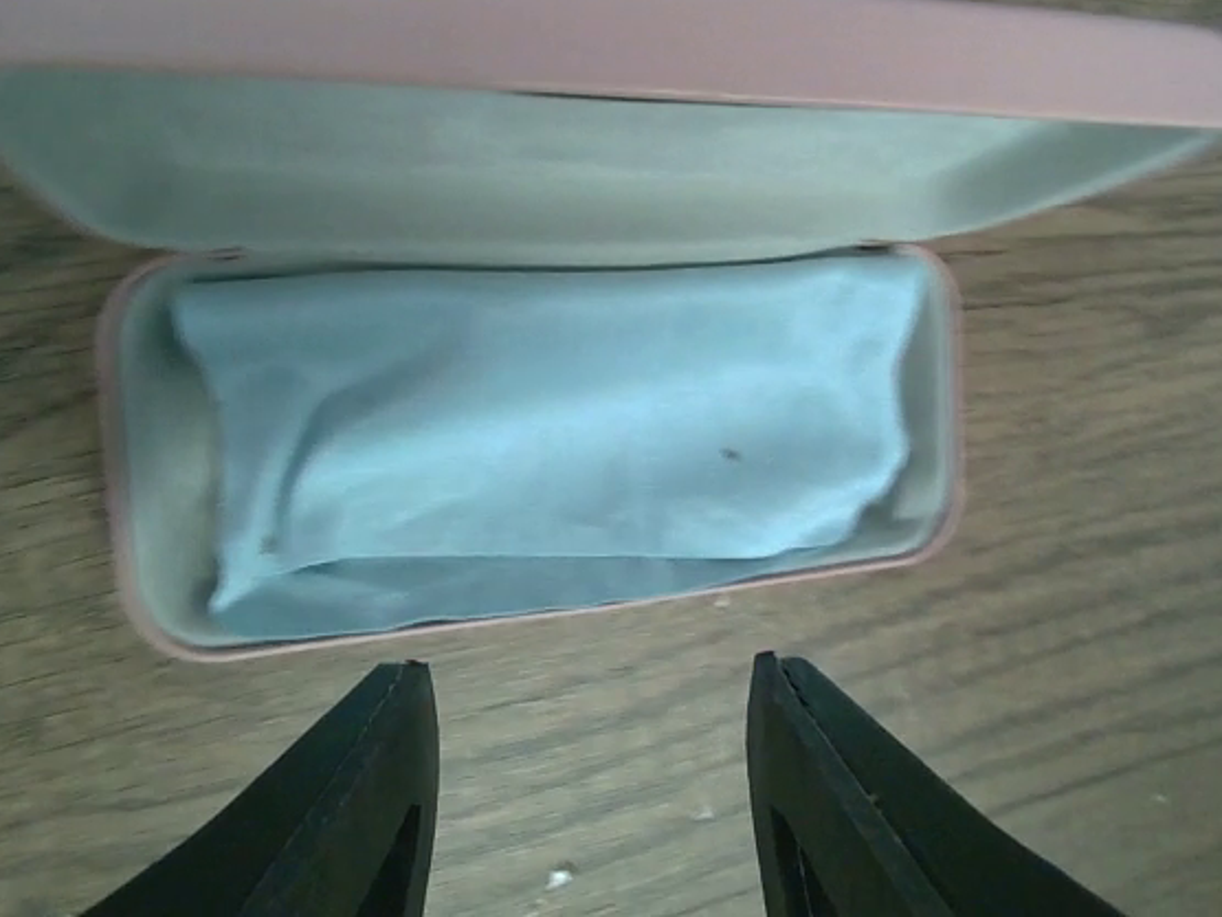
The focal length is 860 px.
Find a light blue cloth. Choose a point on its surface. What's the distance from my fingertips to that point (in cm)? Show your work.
Where the fingertips would meet: pixel (594, 710), depth ≈ 9.5 cm
Light blue cloth: pixel (456, 445), depth ≈ 16.6 cm
Forward = object depth - fingertip depth = 16.6 - 9.5 = 7.1 cm
Right of the fingertips ≈ -2.6 cm
Down from the fingertips ≈ -2.5 cm
Total distance = √(forward² + right² + down²) = √(7.1² + (-2.6)² + (-2.5)²) = 8.0 cm
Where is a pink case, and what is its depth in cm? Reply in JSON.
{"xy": [1100, 102], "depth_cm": 11.1}
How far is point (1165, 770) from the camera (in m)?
0.228
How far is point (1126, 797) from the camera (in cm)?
22.4
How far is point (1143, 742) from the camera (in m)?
0.225
